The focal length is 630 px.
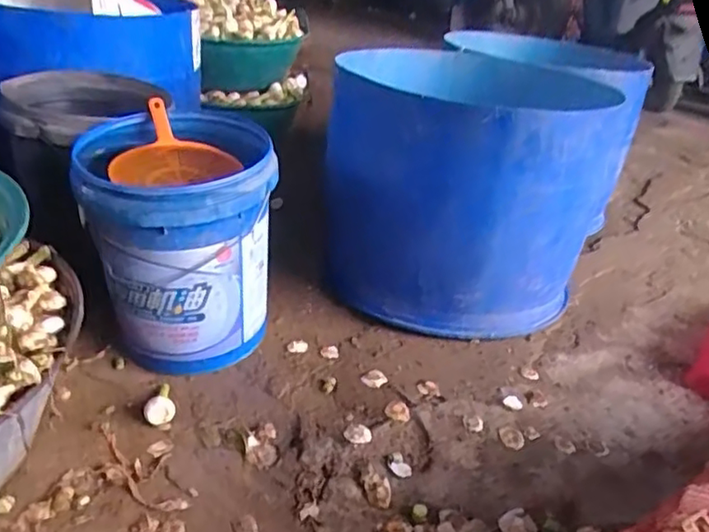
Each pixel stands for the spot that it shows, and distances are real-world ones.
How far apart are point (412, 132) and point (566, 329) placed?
1.936 feet

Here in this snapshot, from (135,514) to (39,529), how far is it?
0.394 feet

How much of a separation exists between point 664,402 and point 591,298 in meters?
0.392

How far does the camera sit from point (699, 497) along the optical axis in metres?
0.612

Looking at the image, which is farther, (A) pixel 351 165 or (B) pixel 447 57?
(B) pixel 447 57

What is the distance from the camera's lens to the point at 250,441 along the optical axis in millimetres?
989

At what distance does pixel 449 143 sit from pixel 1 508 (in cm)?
90.1

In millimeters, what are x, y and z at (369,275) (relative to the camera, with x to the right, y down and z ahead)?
(32, 20, 1340)

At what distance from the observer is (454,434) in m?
1.046

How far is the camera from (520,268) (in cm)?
121.4

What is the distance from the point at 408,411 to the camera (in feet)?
3.500

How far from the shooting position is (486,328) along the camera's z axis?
1.283 meters

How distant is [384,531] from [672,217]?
1778mm

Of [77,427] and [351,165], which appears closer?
[77,427]

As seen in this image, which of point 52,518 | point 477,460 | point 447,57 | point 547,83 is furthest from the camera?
point 447,57

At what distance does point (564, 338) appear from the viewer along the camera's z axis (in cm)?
137.4

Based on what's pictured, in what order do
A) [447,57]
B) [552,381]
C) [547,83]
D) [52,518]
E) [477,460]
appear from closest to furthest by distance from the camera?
[52,518]
[477,460]
[552,381]
[547,83]
[447,57]

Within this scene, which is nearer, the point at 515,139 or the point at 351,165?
the point at 515,139

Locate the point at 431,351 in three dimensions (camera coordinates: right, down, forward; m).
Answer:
(0.153, 0.168, 1.237)

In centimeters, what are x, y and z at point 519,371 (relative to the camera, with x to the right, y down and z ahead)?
(32.1, 20.4, 121.9)

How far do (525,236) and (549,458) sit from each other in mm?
394

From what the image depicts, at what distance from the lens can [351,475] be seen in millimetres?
942

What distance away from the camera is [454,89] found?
163.6 centimetres
